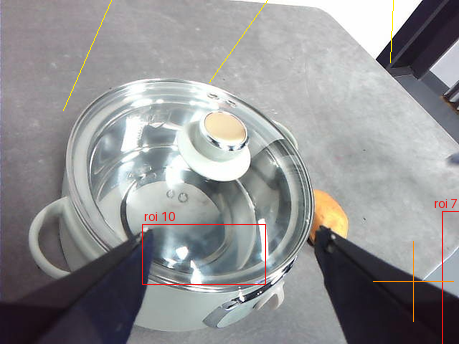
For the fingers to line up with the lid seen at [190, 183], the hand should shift 5.9 cm to the left.
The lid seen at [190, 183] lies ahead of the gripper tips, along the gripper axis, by 28.5 cm.
